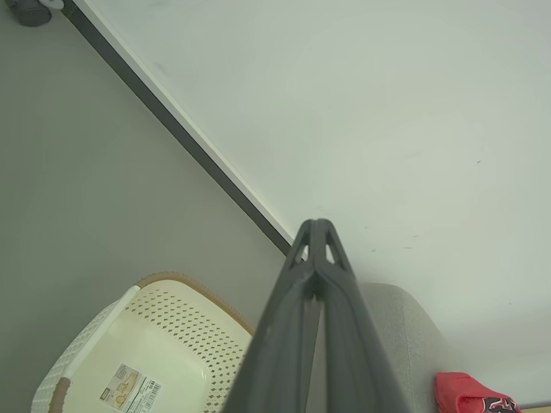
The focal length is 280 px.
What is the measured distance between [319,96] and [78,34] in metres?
0.50

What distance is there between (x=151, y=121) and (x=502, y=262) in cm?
95.5

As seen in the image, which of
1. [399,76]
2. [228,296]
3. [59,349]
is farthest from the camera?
[228,296]

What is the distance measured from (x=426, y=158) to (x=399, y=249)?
27.4 cm

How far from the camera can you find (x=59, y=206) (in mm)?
474

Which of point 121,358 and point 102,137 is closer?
point 121,358

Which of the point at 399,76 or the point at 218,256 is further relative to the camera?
the point at 218,256

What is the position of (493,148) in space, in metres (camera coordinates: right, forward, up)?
(0.452, 0.522, 0.122)

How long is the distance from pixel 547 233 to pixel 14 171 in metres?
1.07

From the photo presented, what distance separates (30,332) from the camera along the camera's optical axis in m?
0.38

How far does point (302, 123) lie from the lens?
59.7 cm

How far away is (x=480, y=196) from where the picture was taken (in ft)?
1.92

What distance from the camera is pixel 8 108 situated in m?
0.47

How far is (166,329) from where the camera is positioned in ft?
1.58

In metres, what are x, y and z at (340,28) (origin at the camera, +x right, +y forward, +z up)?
(0.113, 0.484, 0.312)

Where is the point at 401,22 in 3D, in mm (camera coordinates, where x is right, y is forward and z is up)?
(213, 453, 315)

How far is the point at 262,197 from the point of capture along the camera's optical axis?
2.410 ft

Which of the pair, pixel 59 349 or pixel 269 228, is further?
pixel 269 228

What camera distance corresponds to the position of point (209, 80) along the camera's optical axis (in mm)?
595

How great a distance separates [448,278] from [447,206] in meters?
0.26

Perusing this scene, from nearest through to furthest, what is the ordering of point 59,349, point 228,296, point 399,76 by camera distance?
1. point 59,349
2. point 399,76
3. point 228,296

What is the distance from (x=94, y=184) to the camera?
531 millimetres

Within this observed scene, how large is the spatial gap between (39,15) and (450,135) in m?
0.79
